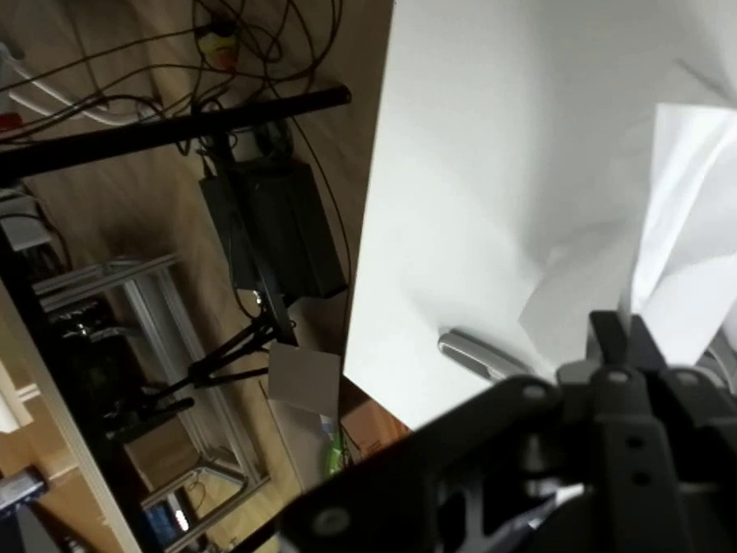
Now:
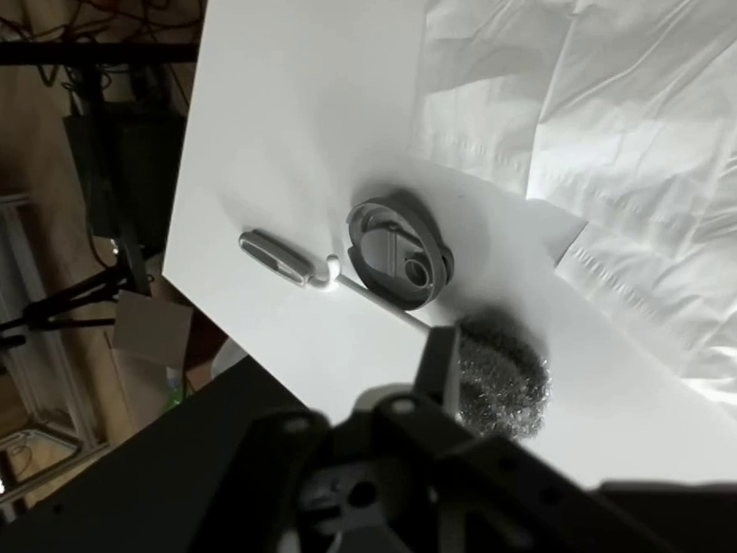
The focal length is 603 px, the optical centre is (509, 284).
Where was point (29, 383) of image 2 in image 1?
[196, 426]
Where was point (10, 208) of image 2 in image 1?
[162, 269]
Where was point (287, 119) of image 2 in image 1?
[491, 201]
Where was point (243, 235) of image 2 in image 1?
[442, 338]
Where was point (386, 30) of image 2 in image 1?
[637, 75]
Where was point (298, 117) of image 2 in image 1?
[507, 197]
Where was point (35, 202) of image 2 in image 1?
[182, 260]
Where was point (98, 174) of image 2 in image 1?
[236, 231]
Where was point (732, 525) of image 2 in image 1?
on the gripper
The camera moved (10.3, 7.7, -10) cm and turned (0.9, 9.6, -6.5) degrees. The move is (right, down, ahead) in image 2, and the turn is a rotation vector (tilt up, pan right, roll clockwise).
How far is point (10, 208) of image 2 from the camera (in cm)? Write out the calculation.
In image 1: (162, 269)
Lens distortion: small
Without the rotation = (162, 269) rotated by (-0.9, -9.6, 6.5) degrees = (16, 227)
Parallax in y = 227 - 208 = 19 px
Pixels from centre = 227 - 284 = -57 px
Depth = (focal length * move down - pixels from centre * move ahead) / parallax = (603 * 7.7 - (-57) * (-10)) / 19 = (4643.1 - 570) / 19 = 4073.1 / 19 = 214.4 cm
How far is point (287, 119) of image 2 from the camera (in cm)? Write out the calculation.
In image 1: (491, 201)
Lens distortion: small
Without the rotation = (491, 201) rotated by (-0.9, -9.6, 6.5) degrees = (398, 202)
Parallax in x = 398 - 287 = 111 px
Pixels from centre = 398 - 509 = -111 px
Depth = (focal length * move right - pixels from centre * move ahead) / parallax = (603 * 10.3 - (-111) * (-10)) / 111 = (6210.9 - 1110) / 111 = 5100.9 / 111 = 46.0 cm
